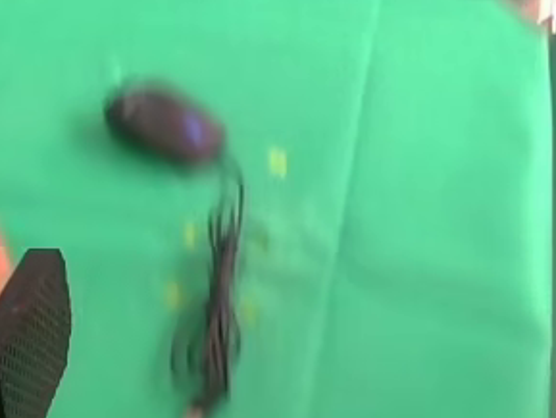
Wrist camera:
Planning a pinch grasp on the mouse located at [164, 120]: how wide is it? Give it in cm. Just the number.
5.4

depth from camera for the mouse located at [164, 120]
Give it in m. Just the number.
0.678

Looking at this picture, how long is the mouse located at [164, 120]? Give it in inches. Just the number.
4.1

